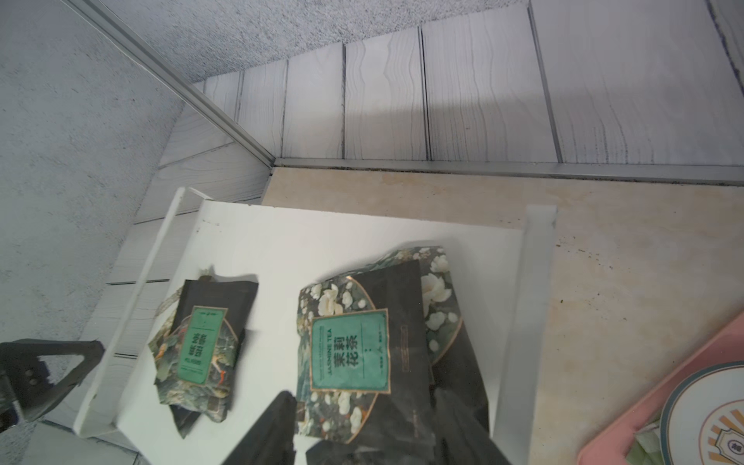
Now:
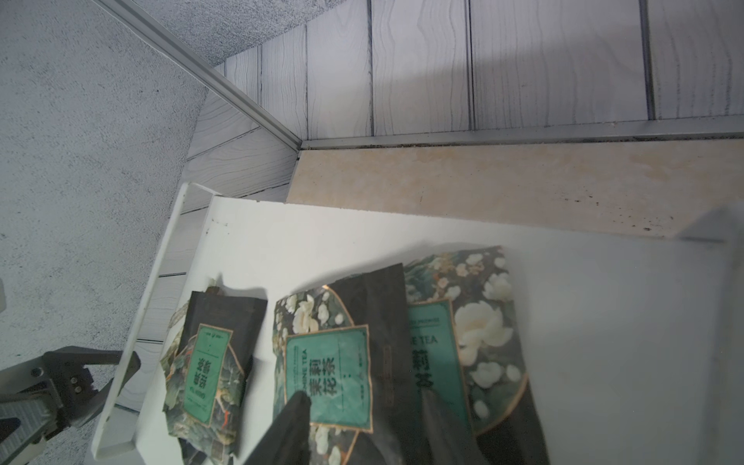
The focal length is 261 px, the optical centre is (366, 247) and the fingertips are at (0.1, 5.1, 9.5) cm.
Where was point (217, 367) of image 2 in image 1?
[213, 338]
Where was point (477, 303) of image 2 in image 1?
[427, 275]
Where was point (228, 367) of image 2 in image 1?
[223, 336]
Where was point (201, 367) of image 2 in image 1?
[196, 340]
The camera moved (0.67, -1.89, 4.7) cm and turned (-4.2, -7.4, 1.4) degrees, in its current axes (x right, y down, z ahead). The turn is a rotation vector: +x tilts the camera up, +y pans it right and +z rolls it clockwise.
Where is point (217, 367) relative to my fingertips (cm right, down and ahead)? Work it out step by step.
Same point in image 1: (213, 338)
Lens distortion: small
With the camera's turn undone = (213, 338) rotated by (4.2, 7.4, -1.4) degrees = (260, 315)
Disparity in y = 315 - 367 = -52 px
Pixels from centre = 315 - 247 = 68 px
Depth = (focal length * move down - pixels from centre * move ahead) / disparity = (261 * (-1.89) - 68 * 4.7) / (-52) = (-493.29 - 319.6) / (-52) = -812.89 / (-52) = 15.6 cm
Right of the camera ~ -8.9 cm
Down from the camera ~ 6.7 cm
Offset = (right, down, depth) - fingertips = (-8.9, 6.7, 15.6) - (0.1, 5.1, 9.5) = (-9.0, 1.6, 6.1) cm
If I closed now, would that point be between the fingertips? no
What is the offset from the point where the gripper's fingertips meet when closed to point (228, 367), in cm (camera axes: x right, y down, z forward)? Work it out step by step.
Same point in image 1: (223, 336)
Lens distortion: small
With the camera's turn undone = (223, 336) rotated by (4.2, 7.4, -1.4) degrees = (268, 313)
Disparity in y = 313 - 367 = -54 px
Pixels from centre = 313 - 247 = 66 px
Depth = (focal length * move down - pixels from centre * move ahead) / disparity = (261 * (-1.89) - 66 * 4.7) / (-54) = (-493.29 - 310.2) / (-54) = -803.49 / (-54) = 14.9 cm
Right of the camera ~ -7.9 cm
Down from the camera ~ 6.4 cm
Offset = (right, down, depth) - fingertips = (-7.9, 6.4, 14.9) - (0.1, 5.1, 9.5) = (-8.0, 1.3, 5.4) cm
If I closed now, would that point be between the fingertips? no
